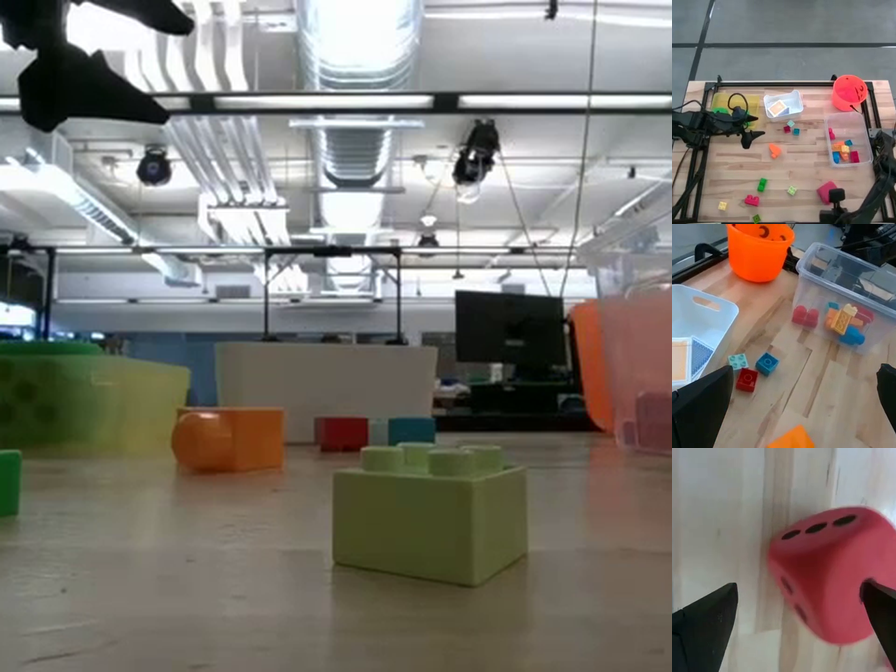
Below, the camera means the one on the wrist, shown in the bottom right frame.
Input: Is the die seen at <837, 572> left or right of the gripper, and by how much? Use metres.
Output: With respect to the gripper tips, the lateral displacement of the die seen at <837, 572> is 0.019 metres to the right.
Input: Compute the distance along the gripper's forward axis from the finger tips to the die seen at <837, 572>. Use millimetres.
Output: Measured along the approach axis, the fingertips are short of the die seen at <837, 572> by 12 millimetres.
